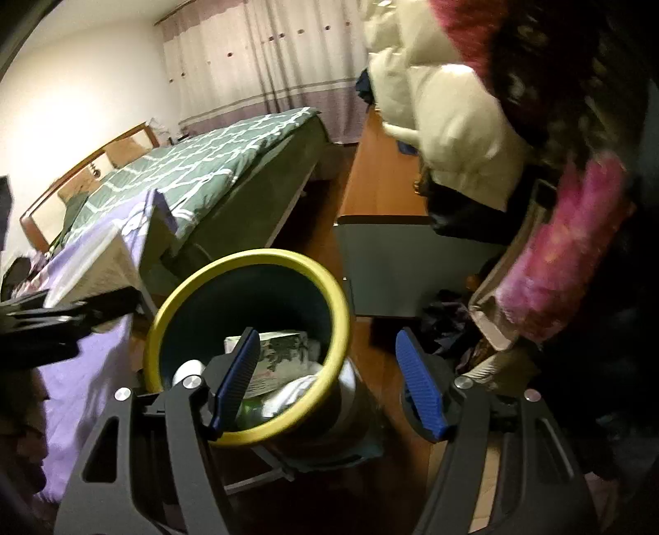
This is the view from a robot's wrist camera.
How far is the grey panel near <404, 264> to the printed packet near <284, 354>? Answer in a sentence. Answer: The estimated distance from the printed packet near <284, 354> to the grey panel near <404, 264> is 41.0 centimetres.
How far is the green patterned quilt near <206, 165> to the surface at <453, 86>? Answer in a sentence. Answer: The estimated distance from the surface at <453, 86> to the green patterned quilt near <206, 165> is 124.8 centimetres.
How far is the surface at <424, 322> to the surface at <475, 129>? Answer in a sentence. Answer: The estimated distance from the surface at <475, 129> to the surface at <424, 322> is 60.6 centimetres.
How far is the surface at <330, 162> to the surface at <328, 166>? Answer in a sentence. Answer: The estimated distance from the surface at <328, 166> to the surface at <330, 162> is 10.4 centimetres.
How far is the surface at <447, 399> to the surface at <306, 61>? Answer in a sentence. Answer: The estimated distance from the surface at <306, 61> to the surface at <447, 399> is 302.0 centimetres.
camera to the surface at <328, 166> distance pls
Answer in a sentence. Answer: The z-distance from the camera to the surface at <328, 166> is 212.0 centimetres.
